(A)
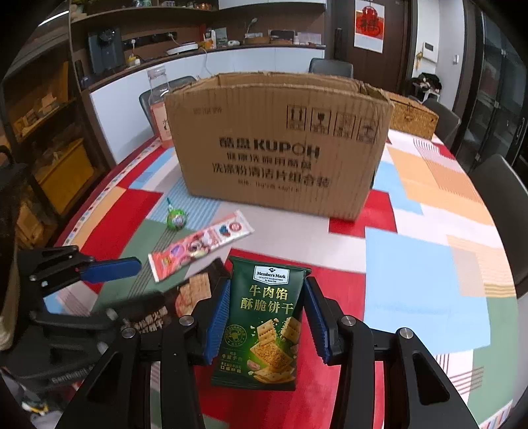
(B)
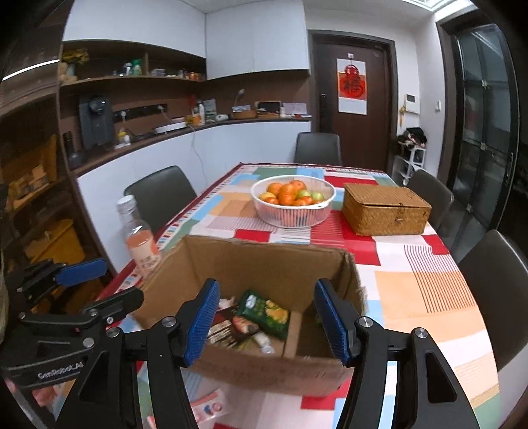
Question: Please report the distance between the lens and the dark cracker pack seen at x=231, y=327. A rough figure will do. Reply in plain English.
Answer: The camera is separated from the dark cracker pack seen at x=231, y=327 by 260 millimeters.

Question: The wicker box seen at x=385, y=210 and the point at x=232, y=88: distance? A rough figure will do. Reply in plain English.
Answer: As the crow flies, the wicker box seen at x=385, y=210 to the point at x=232, y=88 is 2145 millimeters.

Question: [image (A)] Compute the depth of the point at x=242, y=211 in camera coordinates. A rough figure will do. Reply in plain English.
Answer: The point at x=242, y=211 is at a depth of 258 millimeters.

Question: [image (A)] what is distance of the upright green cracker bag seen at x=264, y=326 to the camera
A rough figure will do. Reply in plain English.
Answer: Relative to the camera, the upright green cracker bag seen at x=264, y=326 sits at a depth of 105 millimeters.

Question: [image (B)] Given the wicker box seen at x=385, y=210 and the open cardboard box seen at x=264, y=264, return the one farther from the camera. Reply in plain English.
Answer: Checking the wicker box seen at x=385, y=210 against the open cardboard box seen at x=264, y=264, the farther from the camera turns out to be the wicker box.

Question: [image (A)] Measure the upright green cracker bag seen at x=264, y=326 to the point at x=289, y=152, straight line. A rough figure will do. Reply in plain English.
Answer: Measured in 3D, the distance from the upright green cracker bag seen at x=264, y=326 to the point at x=289, y=152 is 154 millimeters.

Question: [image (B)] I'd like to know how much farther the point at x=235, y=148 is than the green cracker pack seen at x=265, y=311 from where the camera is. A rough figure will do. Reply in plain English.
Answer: Behind the green cracker pack seen at x=265, y=311, at a greater camera distance, sits the point at x=235, y=148, by 1654 millimeters.

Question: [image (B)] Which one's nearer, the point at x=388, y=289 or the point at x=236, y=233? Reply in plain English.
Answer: Between the point at x=236, y=233 and the point at x=388, y=289, the nearer to the camera turns out to be the point at x=388, y=289.

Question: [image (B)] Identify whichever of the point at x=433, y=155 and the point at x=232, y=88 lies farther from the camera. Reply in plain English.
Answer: Comparing how far the point at x=433, y=155 and the point at x=232, y=88 are from the camera, the farther is the point at x=232, y=88.

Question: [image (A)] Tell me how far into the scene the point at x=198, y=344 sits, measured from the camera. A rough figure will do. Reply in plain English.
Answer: Looking through the camera, the point at x=198, y=344 is about 67 millimeters away.

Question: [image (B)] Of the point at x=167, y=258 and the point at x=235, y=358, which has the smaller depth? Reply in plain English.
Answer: Between the point at x=167, y=258 and the point at x=235, y=358, the one that comes first in depth is the point at x=235, y=358.

